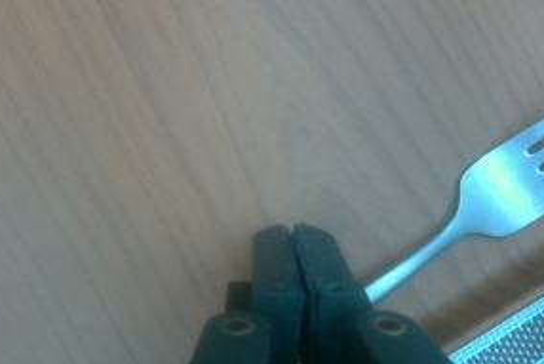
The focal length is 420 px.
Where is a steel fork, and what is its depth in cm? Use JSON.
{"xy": [506, 180], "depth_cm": 12.5}
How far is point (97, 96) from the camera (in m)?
0.120
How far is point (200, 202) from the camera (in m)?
0.122
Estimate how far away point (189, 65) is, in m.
0.122
